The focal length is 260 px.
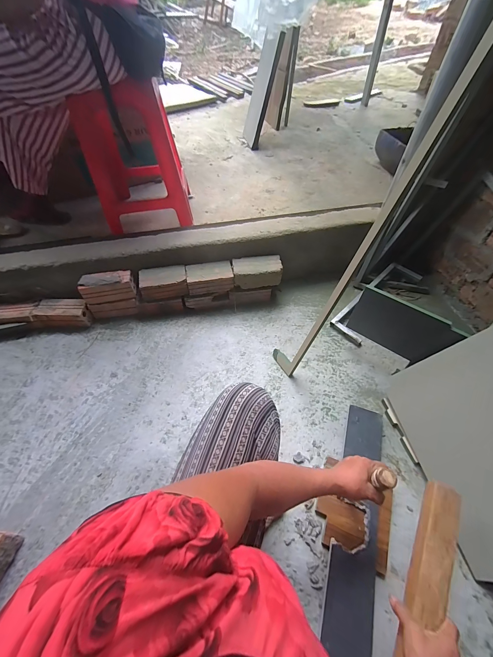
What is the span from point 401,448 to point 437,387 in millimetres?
203

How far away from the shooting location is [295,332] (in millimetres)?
980

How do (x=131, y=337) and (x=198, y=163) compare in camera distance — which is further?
(x=198, y=163)

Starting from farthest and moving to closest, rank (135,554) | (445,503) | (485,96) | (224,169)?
(224,169)
(485,96)
(445,503)
(135,554)

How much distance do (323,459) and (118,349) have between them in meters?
0.765

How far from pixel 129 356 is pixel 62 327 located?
294 mm

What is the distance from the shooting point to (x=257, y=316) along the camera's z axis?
40.71 inches

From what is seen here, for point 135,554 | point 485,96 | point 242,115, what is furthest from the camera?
point 242,115

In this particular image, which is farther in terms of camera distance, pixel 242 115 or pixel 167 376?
pixel 242 115

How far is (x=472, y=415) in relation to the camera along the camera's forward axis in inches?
24.73

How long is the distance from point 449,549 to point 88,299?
1.162m

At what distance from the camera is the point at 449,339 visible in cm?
71.5

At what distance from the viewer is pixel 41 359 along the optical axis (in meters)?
0.909

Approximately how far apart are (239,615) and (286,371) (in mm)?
703

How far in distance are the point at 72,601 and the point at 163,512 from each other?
6.5cm

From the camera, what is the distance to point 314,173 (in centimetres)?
137.1

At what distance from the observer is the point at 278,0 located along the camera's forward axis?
1106 mm

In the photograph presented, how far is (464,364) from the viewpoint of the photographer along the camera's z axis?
25.34 inches

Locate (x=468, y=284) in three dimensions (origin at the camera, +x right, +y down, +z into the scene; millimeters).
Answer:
(821, -164, 965)

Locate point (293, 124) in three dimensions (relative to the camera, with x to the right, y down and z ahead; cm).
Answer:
(33.3, -144.1, 183.7)

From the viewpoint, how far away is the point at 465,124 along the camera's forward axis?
0.808 meters

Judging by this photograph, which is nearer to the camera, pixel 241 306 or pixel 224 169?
pixel 241 306

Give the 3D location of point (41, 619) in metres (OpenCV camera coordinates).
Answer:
(-0.102, 0.144, 0.129)
